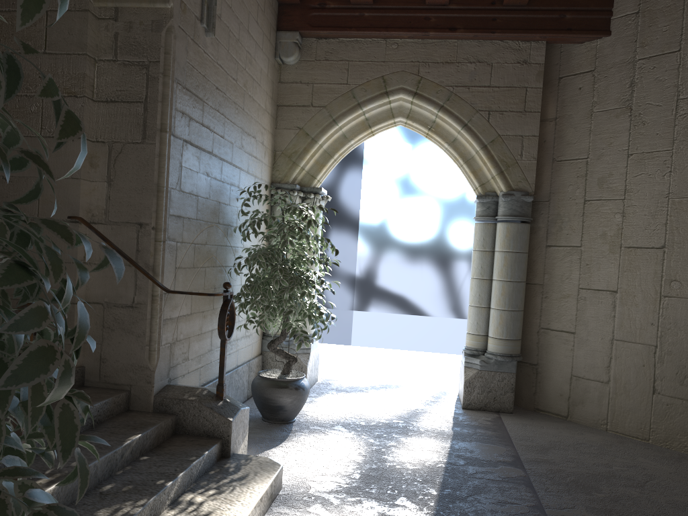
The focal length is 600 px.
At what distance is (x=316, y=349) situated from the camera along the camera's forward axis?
5.31m

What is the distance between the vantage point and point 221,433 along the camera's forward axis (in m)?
2.97

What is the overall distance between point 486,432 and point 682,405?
1.30 meters

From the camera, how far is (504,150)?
4712 millimetres

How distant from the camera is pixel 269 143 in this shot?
4.82m

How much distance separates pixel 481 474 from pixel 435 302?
349cm

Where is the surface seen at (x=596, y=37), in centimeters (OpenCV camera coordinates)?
(191, -188, 450)

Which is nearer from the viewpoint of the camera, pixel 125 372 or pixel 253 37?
pixel 125 372

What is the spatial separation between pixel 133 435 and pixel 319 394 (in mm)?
2509

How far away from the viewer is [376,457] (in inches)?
137

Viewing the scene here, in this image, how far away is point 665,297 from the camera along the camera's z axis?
4089mm

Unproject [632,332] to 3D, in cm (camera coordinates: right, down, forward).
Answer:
(207, 34, 426)

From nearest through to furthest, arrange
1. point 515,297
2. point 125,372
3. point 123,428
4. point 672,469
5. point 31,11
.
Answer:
point 31,11, point 123,428, point 125,372, point 672,469, point 515,297

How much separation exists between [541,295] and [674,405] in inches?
50.1

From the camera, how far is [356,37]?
15.8 ft

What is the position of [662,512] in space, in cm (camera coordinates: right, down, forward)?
(157, 111, 293)

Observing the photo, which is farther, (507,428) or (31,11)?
(507,428)

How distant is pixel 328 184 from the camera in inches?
267

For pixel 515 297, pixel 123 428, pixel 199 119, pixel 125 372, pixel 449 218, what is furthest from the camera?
pixel 449 218

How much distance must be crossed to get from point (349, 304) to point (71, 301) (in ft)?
13.5

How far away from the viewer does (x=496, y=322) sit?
4768mm

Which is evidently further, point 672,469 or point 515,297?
point 515,297

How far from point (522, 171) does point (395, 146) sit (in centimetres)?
225
